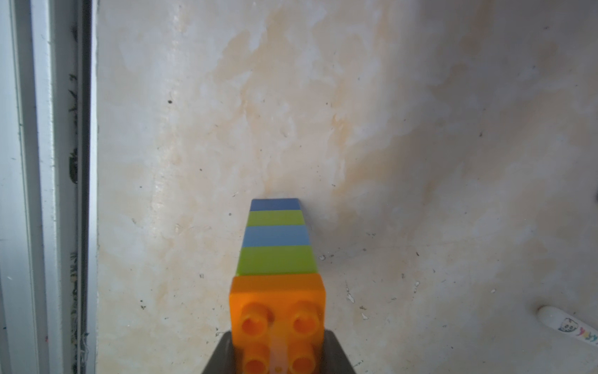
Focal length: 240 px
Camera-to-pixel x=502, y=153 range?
16.8 cm
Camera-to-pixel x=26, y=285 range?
15.6 cm
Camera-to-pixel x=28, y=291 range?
15.7 cm
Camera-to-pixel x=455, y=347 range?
21.5 cm
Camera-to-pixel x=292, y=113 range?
14.7 cm
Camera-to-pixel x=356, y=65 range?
14.3 cm
